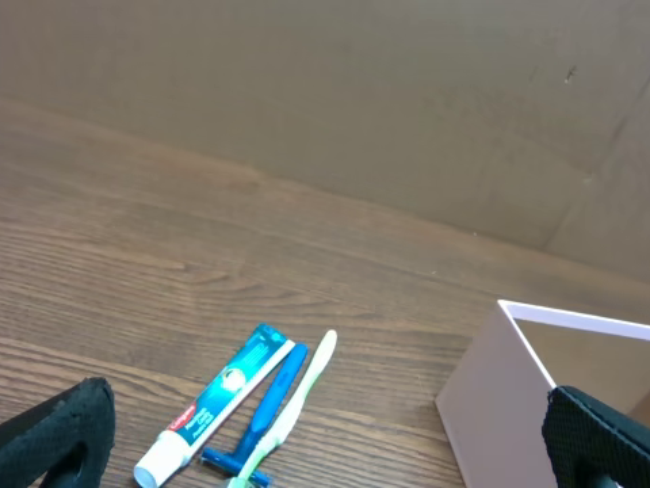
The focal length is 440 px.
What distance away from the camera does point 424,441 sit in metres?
0.30

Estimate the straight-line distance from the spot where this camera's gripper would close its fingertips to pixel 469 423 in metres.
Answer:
0.23

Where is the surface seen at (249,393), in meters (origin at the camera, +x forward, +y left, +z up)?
(0.282, 0.048, -0.096)

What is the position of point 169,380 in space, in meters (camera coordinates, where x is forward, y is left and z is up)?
(0.284, 0.100, -0.088)

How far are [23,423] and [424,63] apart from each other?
54.3 centimetres

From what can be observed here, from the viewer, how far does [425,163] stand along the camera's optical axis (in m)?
0.59

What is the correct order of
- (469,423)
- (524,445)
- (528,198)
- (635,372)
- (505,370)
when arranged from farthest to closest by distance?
(528,198) > (635,372) > (469,423) > (505,370) > (524,445)

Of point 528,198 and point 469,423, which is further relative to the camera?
point 528,198

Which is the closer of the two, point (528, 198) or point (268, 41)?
point (268, 41)

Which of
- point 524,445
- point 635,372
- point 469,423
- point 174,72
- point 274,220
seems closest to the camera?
point 524,445

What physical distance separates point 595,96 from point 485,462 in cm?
48.1

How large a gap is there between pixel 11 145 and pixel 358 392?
445 mm

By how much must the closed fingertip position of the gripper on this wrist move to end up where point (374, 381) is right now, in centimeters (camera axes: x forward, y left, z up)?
(23.9, -3.7, -7.1)

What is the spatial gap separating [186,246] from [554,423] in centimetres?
36.8

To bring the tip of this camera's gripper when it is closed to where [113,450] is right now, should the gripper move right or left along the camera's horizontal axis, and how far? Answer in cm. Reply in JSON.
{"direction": "left", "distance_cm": 11.5}

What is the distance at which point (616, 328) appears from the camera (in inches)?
11.97

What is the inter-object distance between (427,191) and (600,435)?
55.5 cm

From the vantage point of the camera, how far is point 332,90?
0.55 m

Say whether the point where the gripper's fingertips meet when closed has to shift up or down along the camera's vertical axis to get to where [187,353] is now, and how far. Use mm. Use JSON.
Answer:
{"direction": "down", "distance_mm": 42}

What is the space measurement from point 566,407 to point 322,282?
0.34 m

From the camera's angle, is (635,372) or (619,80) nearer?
(635,372)

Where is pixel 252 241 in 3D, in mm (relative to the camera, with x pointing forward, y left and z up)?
(450, 73, 2)

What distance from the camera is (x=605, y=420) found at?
75 millimetres

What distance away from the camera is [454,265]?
534mm

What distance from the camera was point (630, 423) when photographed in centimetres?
7.2

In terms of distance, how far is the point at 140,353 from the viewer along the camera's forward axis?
29.6 centimetres

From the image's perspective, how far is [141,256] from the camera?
1.244 feet
